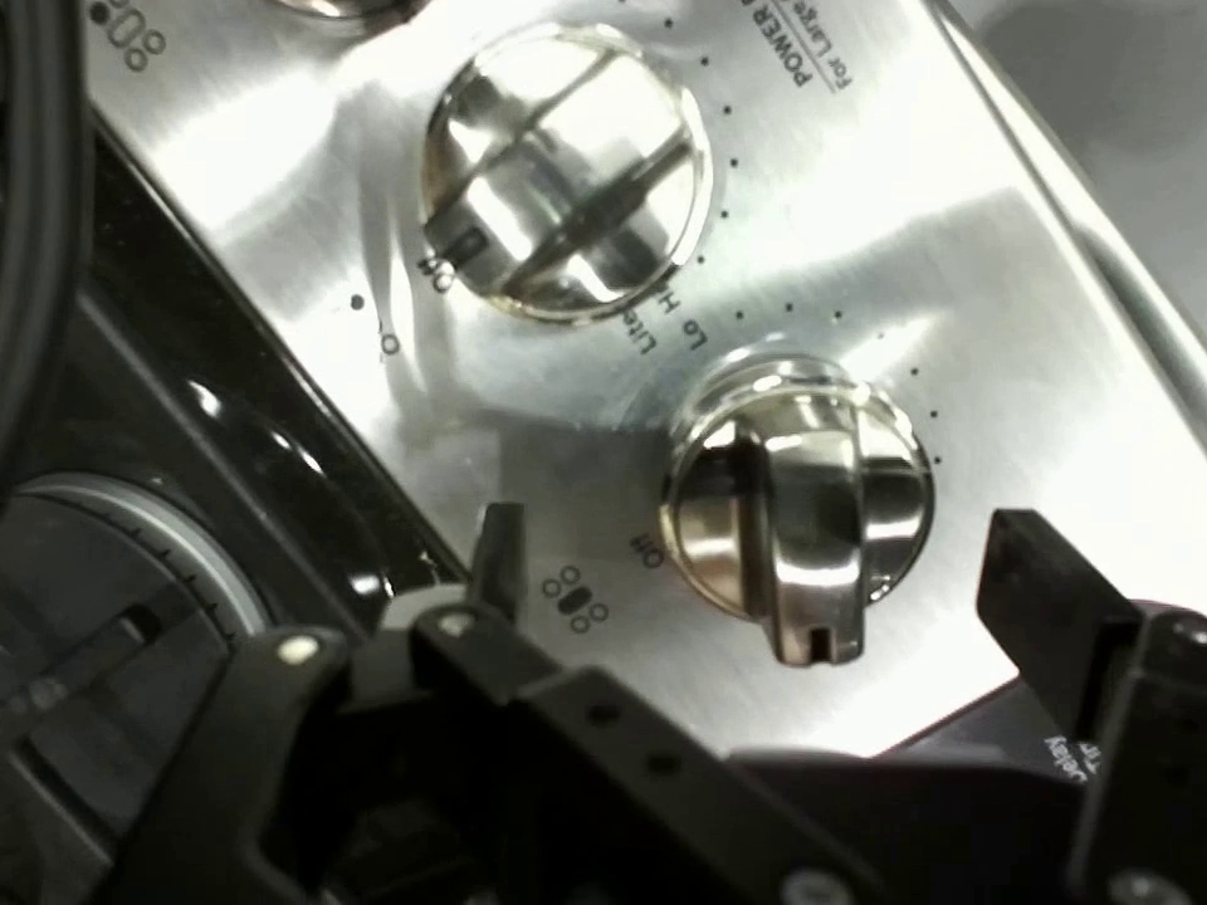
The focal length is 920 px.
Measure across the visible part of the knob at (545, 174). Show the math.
Real span ≈ 5.2 cm
Endpoints: (423, 174), (712, 174)
Apparent span = 712 − 423 = 289 px
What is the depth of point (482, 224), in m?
0.154
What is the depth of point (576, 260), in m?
0.161
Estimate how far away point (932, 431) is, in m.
0.185
